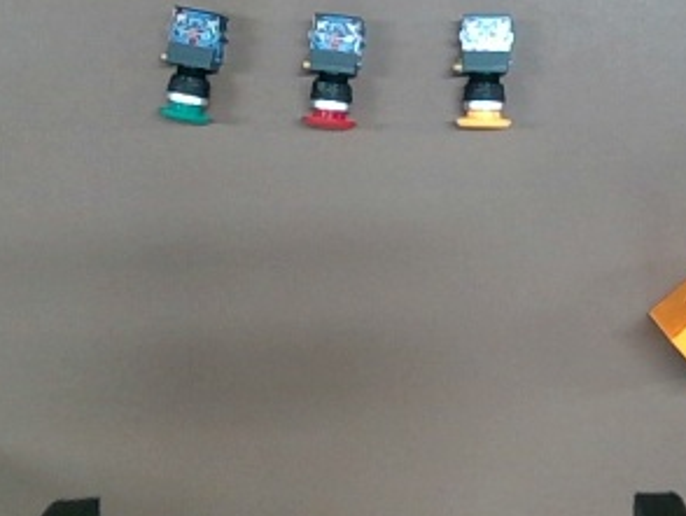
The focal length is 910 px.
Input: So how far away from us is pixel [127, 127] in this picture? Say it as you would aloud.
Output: Sixty-eight centimetres
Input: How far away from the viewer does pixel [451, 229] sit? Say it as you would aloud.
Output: Sixty-six centimetres
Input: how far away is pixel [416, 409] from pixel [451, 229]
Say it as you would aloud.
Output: Fourteen centimetres
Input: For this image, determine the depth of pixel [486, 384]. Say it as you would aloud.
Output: Sixty-eight centimetres
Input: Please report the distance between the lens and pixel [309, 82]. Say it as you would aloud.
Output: Sixty-five centimetres
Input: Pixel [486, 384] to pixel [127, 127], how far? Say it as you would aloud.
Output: Thirty-three centimetres
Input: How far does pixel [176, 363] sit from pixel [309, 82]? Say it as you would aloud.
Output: Twenty-four centimetres
